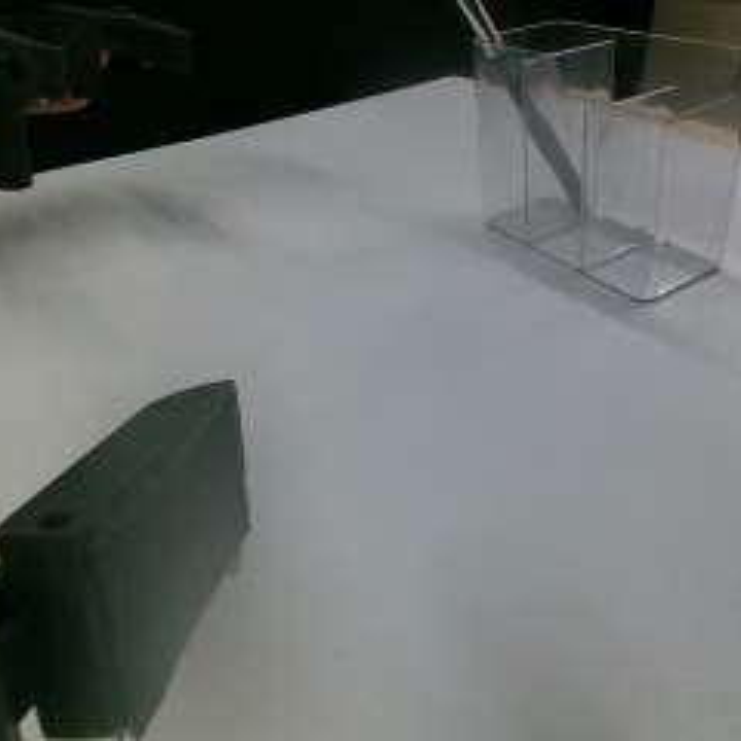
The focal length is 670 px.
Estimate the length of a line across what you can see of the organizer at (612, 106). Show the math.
Physical span ~ 13.2 cm
Edges: (478, 143), (735, 180)
Span in the image = sqrt((735 - 478)**2 + (180 - 143)**2) = 260 px
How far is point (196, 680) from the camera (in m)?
0.174
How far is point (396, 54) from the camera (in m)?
1.079
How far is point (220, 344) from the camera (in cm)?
30.5
